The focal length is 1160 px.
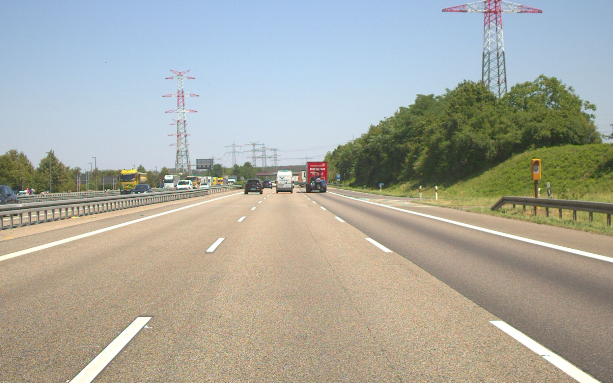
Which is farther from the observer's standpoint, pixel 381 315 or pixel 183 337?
pixel 381 315

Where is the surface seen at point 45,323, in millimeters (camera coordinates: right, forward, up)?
(-2748, 12126, -1380)

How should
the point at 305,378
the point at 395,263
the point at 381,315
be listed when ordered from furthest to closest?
the point at 395,263
the point at 381,315
the point at 305,378

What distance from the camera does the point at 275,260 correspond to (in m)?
21.6

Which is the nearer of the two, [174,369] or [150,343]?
[174,369]

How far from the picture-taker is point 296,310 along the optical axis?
13.5 metres

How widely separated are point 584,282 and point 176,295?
19.9 ft

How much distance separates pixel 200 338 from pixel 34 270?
8284 mm

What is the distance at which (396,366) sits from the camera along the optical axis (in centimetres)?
938

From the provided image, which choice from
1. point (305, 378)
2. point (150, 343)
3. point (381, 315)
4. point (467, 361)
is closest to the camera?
point (305, 378)

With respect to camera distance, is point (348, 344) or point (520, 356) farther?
point (348, 344)

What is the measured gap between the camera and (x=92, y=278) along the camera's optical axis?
17.4 metres

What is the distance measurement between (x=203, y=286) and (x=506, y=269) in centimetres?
653

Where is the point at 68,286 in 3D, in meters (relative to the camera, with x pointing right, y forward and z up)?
(-3.35, 16.27, -1.33)

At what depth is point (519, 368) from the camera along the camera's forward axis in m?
9.38

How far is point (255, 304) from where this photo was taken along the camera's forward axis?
14094 millimetres

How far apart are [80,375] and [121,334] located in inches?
87.4

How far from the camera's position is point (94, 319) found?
12287mm

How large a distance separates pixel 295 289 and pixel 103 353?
5899 millimetres

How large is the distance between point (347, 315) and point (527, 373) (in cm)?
403

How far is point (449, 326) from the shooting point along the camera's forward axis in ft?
39.5

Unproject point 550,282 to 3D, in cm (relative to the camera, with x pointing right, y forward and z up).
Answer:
(360, 1709, -133)

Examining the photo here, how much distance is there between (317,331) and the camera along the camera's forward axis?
1161 cm
